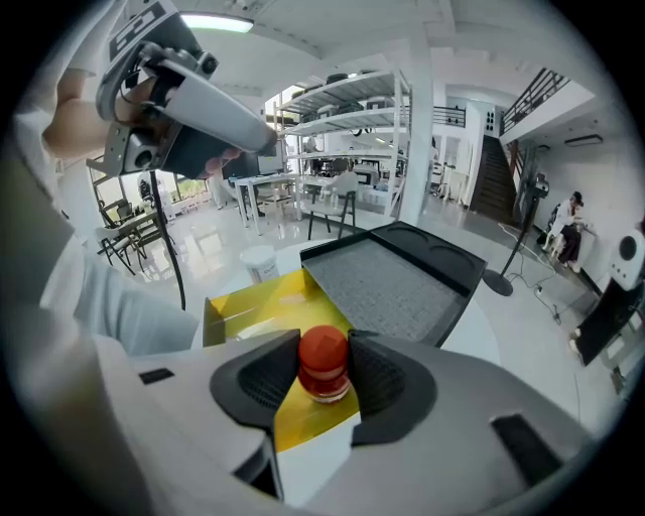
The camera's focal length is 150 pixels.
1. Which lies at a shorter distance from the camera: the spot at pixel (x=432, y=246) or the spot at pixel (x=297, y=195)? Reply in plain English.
Comparing the spot at pixel (x=432, y=246) with the spot at pixel (x=297, y=195), the nearer to the camera is the spot at pixel (x=432, y=246).
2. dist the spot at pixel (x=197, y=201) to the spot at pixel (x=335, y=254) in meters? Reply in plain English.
The real-world distance between the spot at pixel (x=197, y=201) and the spot at pixel (x=335, y=254) is approximately 5.4 meters.
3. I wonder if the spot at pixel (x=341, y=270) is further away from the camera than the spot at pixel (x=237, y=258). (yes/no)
no
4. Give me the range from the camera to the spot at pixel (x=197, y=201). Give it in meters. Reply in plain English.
The spot at pixel (x=197, y=201) is at a depth of 3.7 meters.
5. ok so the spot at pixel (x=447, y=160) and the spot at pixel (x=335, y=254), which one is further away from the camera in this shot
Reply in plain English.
Of the two, the spot at pixel (x=447, y=160) and the spot at pixel (x=335, y=254), the farther is the spot at pixel (x=447, y=160).
